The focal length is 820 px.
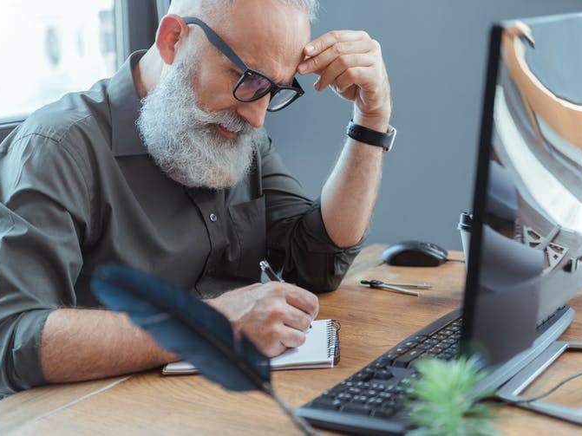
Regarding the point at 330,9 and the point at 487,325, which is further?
the point at 330,9

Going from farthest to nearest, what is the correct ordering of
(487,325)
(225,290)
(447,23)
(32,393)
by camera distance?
(447,23) → (225,290) → (32,393) → (487,325)

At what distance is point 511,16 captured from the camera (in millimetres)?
2753

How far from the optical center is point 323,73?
1616 millimetres

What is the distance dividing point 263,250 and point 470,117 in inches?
52.9

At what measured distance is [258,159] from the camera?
187 cm

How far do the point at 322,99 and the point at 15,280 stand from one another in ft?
6.64

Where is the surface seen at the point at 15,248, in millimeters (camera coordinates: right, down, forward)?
(-428, 47, 1267)

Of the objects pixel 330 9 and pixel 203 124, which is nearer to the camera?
pixel 203 124

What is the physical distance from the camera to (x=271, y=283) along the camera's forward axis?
1.31 meters

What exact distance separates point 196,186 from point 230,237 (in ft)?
0.53

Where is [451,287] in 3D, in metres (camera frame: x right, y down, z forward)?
(0.33, 0.14, 1.67)

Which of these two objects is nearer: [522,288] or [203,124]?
[522,288]

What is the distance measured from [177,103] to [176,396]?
643 mm

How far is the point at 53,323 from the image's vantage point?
119 cm

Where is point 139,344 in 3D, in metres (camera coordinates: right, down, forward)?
(-0.22, 0.18, 1.18)

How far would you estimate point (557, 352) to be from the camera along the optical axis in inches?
48.6

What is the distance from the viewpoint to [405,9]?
2.90 meters

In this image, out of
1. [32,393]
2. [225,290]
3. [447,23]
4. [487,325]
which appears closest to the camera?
[487,325]

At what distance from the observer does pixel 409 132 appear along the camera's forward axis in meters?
2.98

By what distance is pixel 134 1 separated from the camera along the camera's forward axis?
111 inches

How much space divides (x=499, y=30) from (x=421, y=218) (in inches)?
91.2

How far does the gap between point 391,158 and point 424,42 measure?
43 cm
